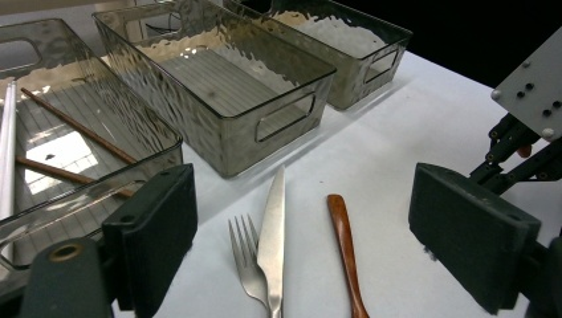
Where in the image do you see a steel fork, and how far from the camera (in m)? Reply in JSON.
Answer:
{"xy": [245, 261], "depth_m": 0.221}

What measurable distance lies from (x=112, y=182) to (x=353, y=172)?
22.7cm

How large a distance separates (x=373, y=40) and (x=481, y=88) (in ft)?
0.687

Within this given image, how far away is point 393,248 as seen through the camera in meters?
0.253

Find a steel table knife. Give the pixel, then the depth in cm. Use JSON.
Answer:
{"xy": [273, 232], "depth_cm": 23.2}

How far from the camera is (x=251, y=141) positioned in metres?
0.268

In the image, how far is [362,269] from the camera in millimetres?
236

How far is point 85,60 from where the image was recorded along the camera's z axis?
31.5cm

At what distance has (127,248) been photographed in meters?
0.062

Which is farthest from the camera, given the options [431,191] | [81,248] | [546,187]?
[546,187]

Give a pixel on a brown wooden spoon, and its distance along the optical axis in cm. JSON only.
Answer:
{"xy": [345, 249], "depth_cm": 23.7}

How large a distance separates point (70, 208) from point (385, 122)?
349mm

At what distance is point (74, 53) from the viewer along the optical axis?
0.339 meters

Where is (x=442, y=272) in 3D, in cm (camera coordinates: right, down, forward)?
(13.7, 9.6, 24.3)

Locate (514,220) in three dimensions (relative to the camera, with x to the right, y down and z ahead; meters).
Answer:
(0.049, 0.013, 0.060)

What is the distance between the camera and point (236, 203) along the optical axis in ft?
0.873

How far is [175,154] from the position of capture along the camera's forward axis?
205 millimetres

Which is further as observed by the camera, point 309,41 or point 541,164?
point 309,41

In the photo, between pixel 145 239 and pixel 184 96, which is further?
pixel 184 96

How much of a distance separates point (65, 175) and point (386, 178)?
313mm
